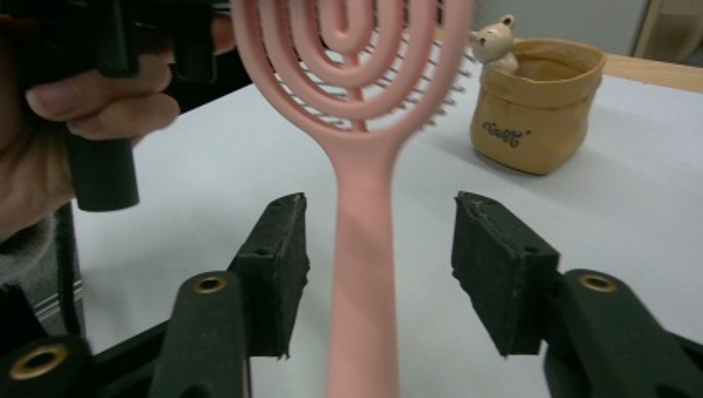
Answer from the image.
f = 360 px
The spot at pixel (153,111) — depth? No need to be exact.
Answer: 19 centimetres
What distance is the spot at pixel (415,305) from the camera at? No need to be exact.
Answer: 21 centimetres
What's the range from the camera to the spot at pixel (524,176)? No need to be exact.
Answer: 28 centimetres
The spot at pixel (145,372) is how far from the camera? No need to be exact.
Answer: 6 centimetres
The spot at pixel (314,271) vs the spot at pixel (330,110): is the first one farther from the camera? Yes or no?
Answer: yes
